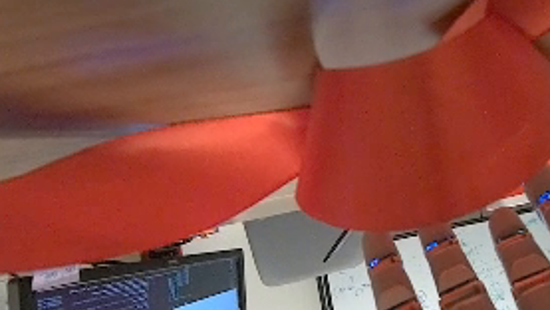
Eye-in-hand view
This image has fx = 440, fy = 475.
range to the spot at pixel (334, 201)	0.118 m
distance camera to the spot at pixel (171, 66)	0.113 m
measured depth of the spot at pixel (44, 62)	0.105 m
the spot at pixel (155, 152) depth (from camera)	0.153 m
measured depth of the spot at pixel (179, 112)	0.143 m
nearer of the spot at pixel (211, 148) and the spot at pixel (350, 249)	The spot at pixel (211, 148)
